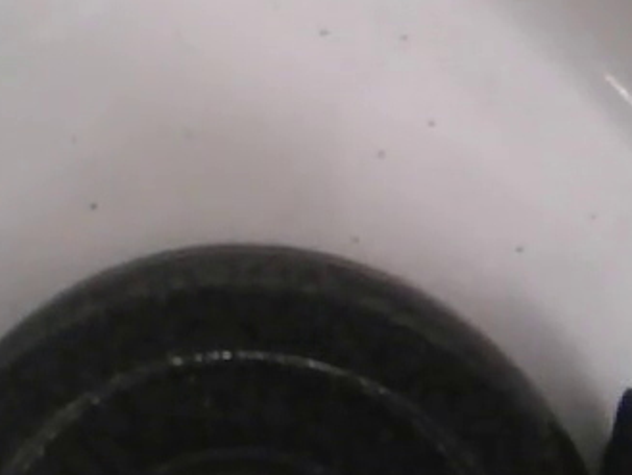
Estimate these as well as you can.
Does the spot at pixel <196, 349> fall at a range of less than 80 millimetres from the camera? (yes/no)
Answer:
no
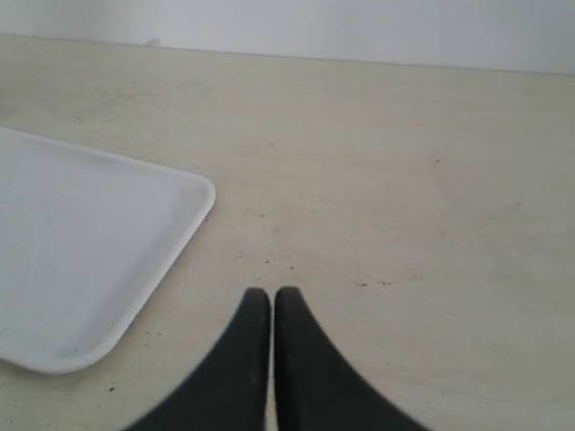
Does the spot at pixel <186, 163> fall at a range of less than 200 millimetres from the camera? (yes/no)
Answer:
no
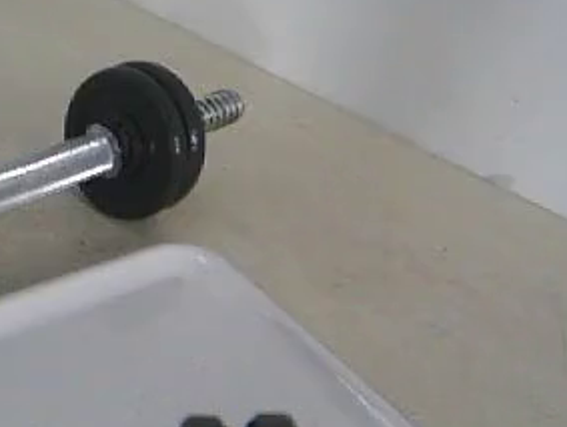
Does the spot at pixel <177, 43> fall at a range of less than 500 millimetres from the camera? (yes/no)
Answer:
no
